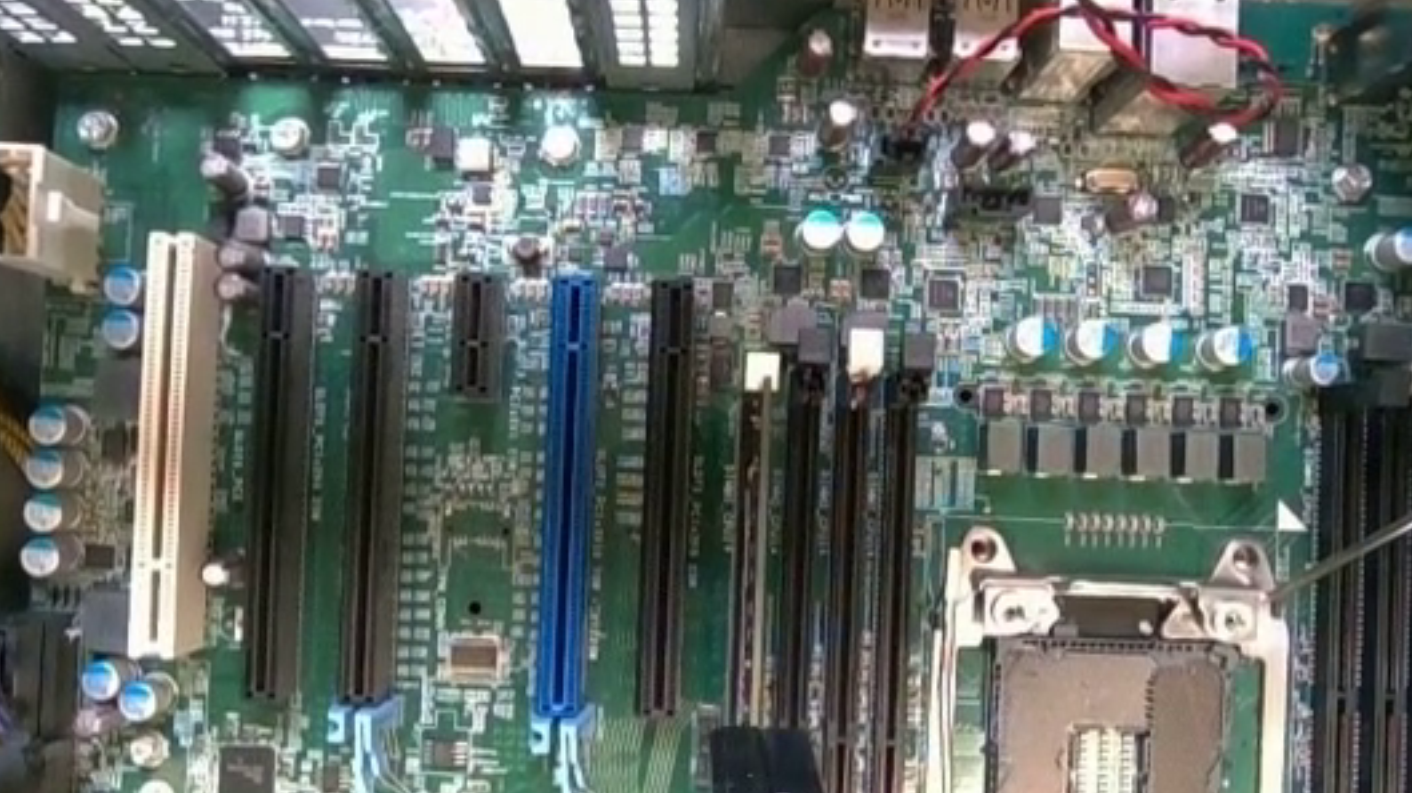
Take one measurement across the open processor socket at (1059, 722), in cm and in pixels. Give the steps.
Actual span ≈ 7.6 cm
Edges: (932, 717), (1287, 731)
Span in pixels = sqrt((1287 - 932)^2 + (731 - 717)^2) = 355 px
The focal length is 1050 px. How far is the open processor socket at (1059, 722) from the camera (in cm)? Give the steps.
Distance from the camera = focal length * actual span / span in pixels = 1050 * 7.6 / 355 = 22.5 cm
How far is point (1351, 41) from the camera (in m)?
0.220
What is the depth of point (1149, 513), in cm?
22.4
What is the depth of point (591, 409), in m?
0.220
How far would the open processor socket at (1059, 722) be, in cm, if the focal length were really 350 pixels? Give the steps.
Distance from the camera = focal length * actual span / span in pixels = 350 * 7.6 / 355 = 7.5 cm
